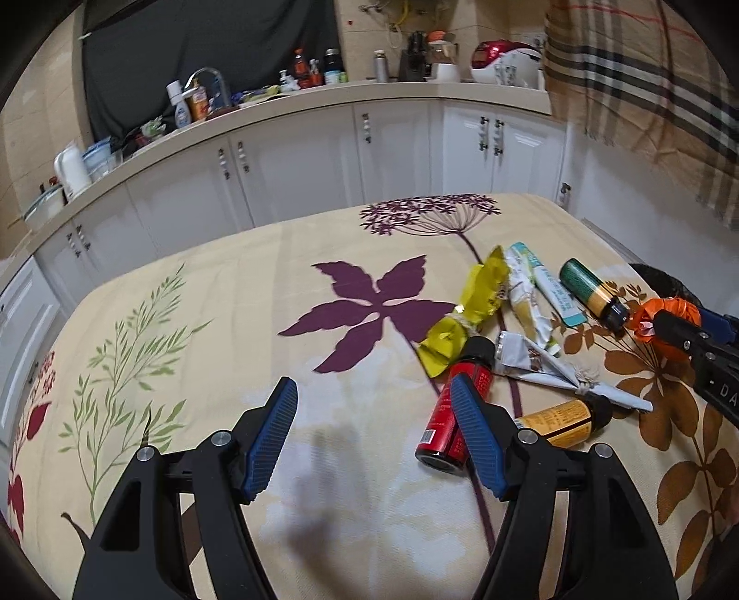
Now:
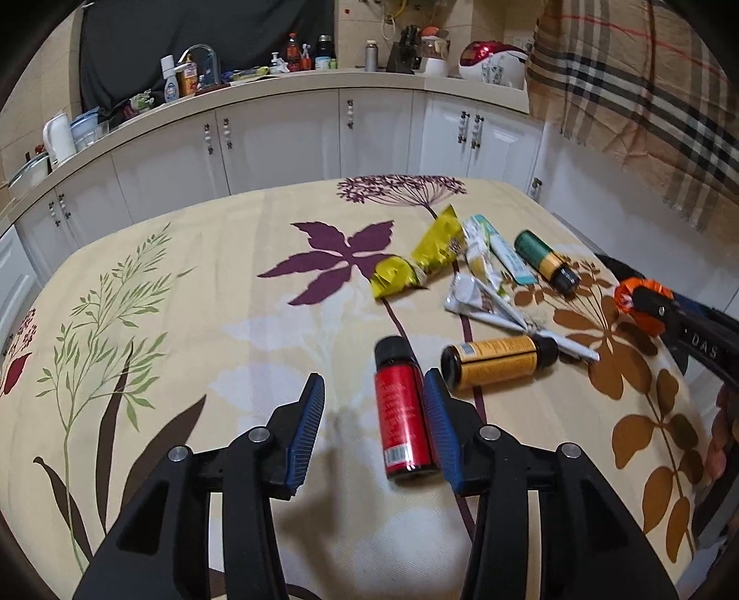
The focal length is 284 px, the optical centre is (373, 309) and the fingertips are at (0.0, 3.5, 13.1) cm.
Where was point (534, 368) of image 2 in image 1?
[588, 435]
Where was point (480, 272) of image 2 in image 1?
[526, 319]
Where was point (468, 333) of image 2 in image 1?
[516, 398]
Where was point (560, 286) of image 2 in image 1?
[610, 323]
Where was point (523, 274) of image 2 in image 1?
[571, 313]
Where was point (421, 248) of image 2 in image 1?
[472, 302]
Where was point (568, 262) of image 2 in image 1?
[615, 290]
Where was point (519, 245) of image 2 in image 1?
[565, 276]
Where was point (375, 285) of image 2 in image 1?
[426, 356]
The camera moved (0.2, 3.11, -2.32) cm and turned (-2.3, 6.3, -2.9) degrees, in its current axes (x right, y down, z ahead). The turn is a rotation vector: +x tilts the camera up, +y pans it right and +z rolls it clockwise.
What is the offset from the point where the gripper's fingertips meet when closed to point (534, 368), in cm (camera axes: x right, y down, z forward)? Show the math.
Match in image 1: (588, 435)
Lens distortion: too large to triangulate
Depth ~ 13.6 cm
Right of the camera ~ 8.9 cm
Down from the camera ~ 3.2 cm
From the fingertips = (right, down, depth) - fingertips = (8.9, 3.2, 13.6) - (0.0, 3.5, 13.1) = (8.9, -0.3, 0.5) cm
If I closed now, would that point be between the fingertips? no
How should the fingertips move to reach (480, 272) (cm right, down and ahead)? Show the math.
Match in image 1: (526, 319)
Lens distortion: too large to triangulate
Depth ~ 19.5 cm
Right of the camera ~ 7.7 cm
Down from the camera ~ -2.7 cm
From the fingertips = (right, down, depth) - fingertips = (7.7, -2.7, 19.5) - (0.0, 3.5, 13.1) = (7.7, -6.2, 6.4) cm
If I closed now, would that point be between the fingertips? no
